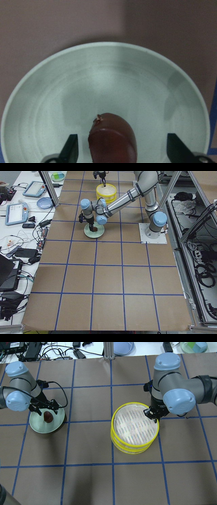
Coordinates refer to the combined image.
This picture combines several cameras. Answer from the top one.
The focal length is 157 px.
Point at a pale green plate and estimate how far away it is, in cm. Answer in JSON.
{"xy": [102, 78], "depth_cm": 15.6}
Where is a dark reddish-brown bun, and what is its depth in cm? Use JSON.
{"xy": [113, 139], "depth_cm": 13.3}
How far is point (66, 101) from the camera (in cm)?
16.0
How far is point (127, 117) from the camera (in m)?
0.169
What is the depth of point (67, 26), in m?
0.146
